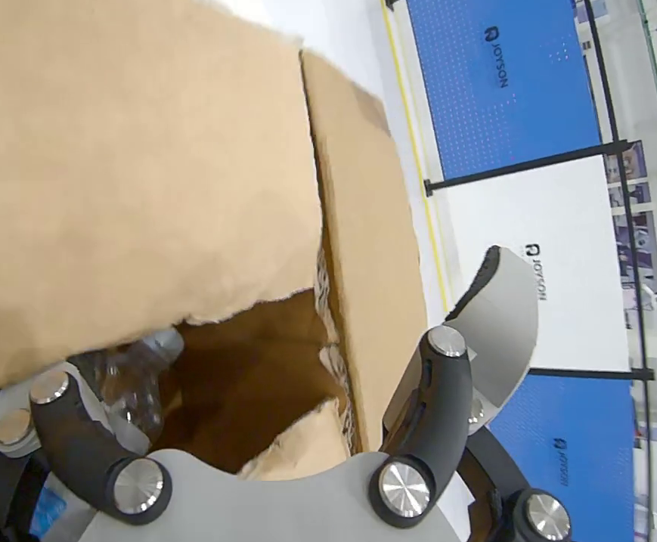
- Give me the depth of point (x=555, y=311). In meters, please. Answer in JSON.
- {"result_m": 2.708}
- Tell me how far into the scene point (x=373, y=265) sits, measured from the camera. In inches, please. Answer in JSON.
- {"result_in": 8.5}
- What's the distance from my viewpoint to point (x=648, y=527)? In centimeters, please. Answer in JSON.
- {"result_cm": 283.7}
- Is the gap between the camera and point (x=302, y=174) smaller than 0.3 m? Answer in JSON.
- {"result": true}
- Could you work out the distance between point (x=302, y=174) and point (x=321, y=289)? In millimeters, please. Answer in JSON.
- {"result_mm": 58}
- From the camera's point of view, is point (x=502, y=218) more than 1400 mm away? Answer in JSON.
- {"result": true}
